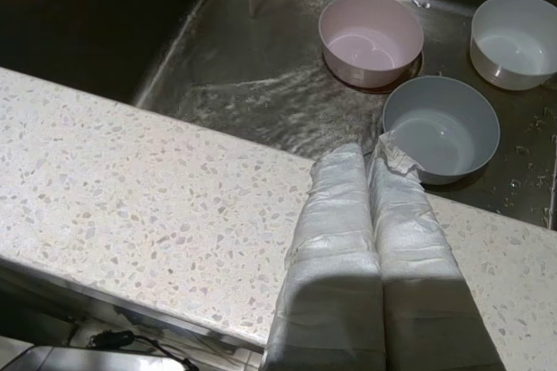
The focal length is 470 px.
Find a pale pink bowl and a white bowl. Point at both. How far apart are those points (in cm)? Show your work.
Pale pink bowl: pixel (370, 27), depth ≈ 56.2 cm
White bowl: pixel (524, 35), depth ≈ 54.8 cm
Offset across the image ≈ 18.2 cm
Depth offset = 56.2 − 54.8 = 1.4 cm
Total distance = √(offset across the image² + depth offset²) = √(18.2² + 1.4²) = 18.3 cm
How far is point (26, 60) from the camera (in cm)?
36.3
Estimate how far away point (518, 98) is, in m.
0.536
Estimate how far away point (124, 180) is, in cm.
23.7
